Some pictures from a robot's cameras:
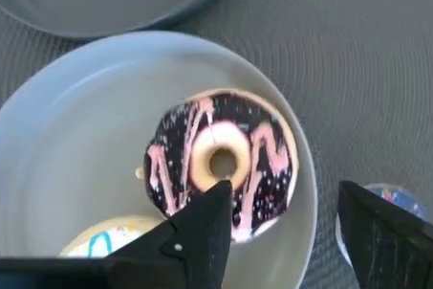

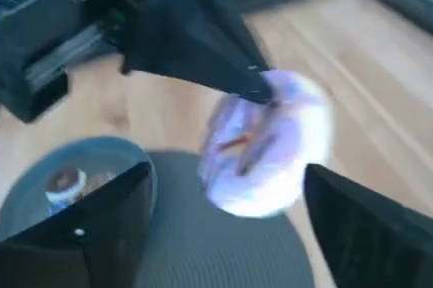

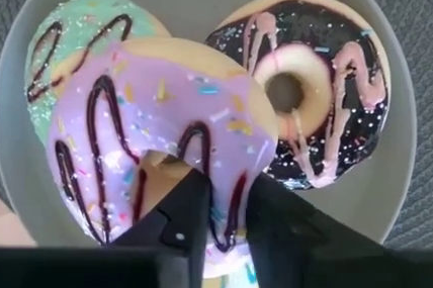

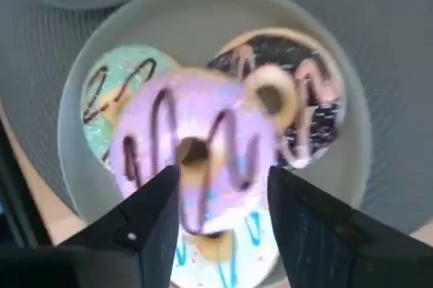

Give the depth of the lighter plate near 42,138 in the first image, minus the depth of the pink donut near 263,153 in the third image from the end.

35 mm

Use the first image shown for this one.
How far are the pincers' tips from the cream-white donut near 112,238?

95 mm

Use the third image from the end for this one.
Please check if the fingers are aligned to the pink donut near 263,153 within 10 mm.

No

